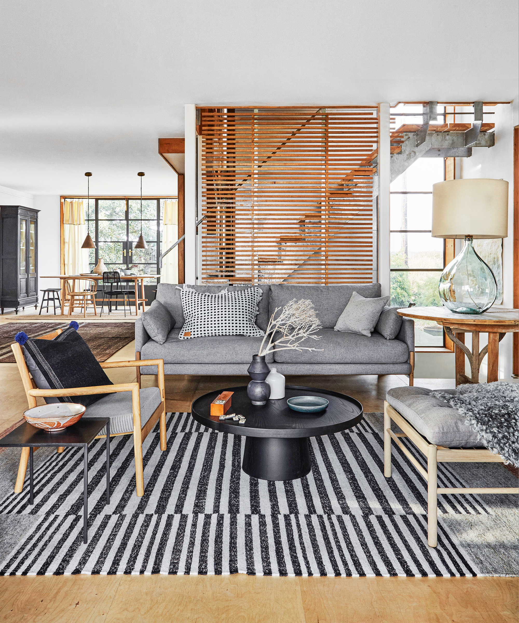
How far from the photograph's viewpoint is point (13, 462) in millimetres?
2502

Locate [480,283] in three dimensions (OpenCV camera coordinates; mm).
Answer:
(1504, -192, 3195)

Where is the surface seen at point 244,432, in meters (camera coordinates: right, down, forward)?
(-0.07, 0.52, 2.02)

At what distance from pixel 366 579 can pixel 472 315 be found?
2073 millimetres

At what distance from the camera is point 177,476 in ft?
7.67

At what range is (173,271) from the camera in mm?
12188

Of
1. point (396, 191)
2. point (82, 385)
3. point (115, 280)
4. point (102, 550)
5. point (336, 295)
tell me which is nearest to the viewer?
point (102, 550)

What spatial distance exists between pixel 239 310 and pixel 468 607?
2.89 metres

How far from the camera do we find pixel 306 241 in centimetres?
510

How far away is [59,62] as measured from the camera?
4.07m

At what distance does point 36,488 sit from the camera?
2199mm

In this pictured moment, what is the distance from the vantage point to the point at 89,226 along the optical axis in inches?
475

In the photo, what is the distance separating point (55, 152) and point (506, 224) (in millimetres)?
6962

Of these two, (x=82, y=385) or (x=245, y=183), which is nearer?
(x=82, y=385)

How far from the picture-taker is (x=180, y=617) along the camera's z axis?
1401mm

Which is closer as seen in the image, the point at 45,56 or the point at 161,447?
the point at 161,447

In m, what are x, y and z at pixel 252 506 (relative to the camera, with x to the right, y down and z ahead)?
(-0.03, 0.85, 2.04)

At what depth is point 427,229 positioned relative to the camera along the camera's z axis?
625 cm

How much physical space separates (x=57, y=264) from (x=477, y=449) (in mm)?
11970

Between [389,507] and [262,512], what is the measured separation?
0.56 metres

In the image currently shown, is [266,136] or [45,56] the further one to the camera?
[266,136]

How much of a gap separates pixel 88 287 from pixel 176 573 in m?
11.5

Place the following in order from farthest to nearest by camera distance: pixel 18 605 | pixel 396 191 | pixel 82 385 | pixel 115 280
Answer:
pixel 115 280 → pixel 396 191 → pixel 82 385 → pixel 18 605
